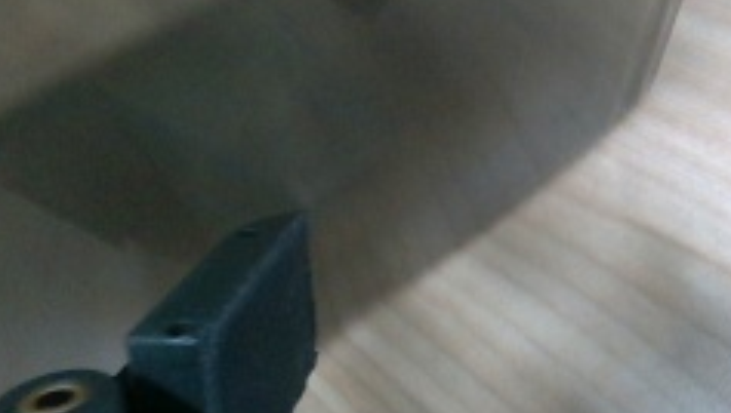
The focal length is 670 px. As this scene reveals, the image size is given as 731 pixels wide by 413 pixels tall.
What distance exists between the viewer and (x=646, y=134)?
6.40 inches

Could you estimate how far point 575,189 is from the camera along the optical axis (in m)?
0.158

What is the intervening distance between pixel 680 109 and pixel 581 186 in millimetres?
36

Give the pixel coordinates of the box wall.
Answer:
(192,44)

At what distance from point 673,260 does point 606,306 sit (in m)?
0.019

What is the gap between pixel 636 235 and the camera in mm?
147

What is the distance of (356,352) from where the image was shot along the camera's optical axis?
0.478ft

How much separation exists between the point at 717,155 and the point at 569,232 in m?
0.043

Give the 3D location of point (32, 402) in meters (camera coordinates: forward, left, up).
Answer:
(0.068, 0.031, -0.019)

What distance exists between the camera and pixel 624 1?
139 mm

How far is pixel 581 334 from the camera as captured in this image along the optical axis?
137mm

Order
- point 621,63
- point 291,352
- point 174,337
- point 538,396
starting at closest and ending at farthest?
point 174,337
point 291,352
point 538,396
point 621,63

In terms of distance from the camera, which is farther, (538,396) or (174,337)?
(538,396)

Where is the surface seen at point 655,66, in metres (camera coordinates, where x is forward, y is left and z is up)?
(0.167, -0.075, 0.037)

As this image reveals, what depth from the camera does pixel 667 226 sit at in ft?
0.481

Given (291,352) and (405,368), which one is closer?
(291,352)

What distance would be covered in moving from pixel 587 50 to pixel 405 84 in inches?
1.92

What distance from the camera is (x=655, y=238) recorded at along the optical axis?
145 millimetres
